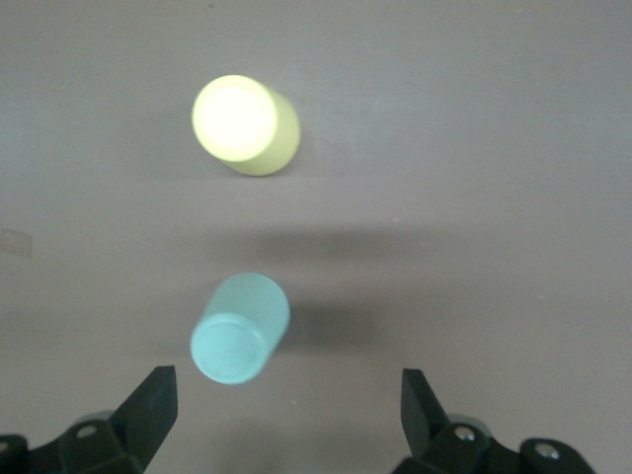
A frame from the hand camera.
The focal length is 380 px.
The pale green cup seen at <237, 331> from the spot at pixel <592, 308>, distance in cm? About 32.1 centimetres
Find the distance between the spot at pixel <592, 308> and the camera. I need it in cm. About 35.1 centimetres
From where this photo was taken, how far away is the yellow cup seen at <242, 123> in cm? About 25.1 centimetres
